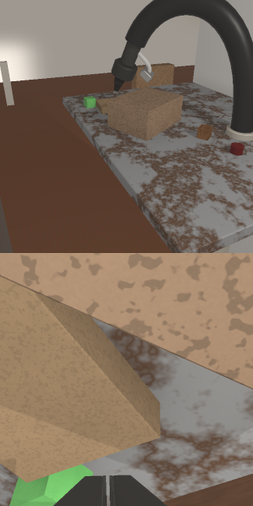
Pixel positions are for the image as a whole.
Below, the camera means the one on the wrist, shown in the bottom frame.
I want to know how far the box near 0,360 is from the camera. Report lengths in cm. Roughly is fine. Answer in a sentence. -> From where the picture was taken, the box near 0,360 is about 16 cm away.
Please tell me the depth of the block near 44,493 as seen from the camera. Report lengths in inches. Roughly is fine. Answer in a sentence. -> In camera coordinates, the block near 44,493 has a depth of 8 in.
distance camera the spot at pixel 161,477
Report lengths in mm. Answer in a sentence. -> The spot at pixel 161,477 has a depth from the camera of 255 mm.
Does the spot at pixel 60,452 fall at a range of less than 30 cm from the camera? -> Yes
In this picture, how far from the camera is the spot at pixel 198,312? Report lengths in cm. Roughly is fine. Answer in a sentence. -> The distance from the camera to the spot at pixel 198,312 is 6 cm.
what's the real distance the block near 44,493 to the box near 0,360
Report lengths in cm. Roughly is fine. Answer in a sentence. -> Measured point to point, the block near 44,493 and the box near 0,360 are 9 cm apart.
